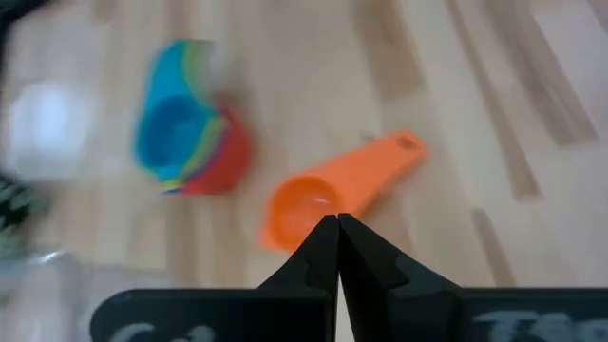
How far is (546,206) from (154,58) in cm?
41.2

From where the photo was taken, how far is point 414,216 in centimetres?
22.2

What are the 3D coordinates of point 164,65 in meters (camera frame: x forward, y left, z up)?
(0.262, 0.122, 0.094)

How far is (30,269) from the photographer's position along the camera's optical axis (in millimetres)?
338

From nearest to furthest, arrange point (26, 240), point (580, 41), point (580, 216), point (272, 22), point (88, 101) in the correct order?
point (580, 216) → point (580, 41) → point (272, 22) → point (26, 240) → point (88, 101)

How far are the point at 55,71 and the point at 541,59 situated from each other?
0.572 meters

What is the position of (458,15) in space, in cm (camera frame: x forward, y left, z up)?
(25.3, -12.6, 13.2)

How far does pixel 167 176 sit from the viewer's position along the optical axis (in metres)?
0.227

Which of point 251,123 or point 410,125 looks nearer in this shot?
point 410,125

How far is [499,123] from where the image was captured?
0.220m

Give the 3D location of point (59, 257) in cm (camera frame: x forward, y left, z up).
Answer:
(32.8, 26.7, -9.0)

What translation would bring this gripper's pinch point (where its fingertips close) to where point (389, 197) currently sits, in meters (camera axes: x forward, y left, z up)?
(0.121, -0.052, 0.002)

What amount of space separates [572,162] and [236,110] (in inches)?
10.64

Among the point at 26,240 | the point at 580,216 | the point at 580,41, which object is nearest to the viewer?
the point at 580,216

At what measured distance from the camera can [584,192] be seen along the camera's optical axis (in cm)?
19.1

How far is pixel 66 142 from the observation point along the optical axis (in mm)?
379

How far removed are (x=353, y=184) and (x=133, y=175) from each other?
245mm

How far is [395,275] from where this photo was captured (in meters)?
0.063

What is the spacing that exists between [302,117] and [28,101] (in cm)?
42.5

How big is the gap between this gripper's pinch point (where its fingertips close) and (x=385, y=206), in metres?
0.130

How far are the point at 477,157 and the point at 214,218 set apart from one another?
0.721 feet

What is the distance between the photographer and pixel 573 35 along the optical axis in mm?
219

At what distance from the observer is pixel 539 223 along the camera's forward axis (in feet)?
0.639

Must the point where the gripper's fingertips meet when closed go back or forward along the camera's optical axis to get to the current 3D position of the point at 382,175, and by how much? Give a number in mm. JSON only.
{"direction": "forward", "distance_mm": 108}

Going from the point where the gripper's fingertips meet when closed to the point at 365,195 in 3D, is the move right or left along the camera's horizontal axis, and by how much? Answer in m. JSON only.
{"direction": "right", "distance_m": 0.029}

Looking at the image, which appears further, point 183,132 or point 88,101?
point 88,101

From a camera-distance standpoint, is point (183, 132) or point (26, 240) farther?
point (26, 240)
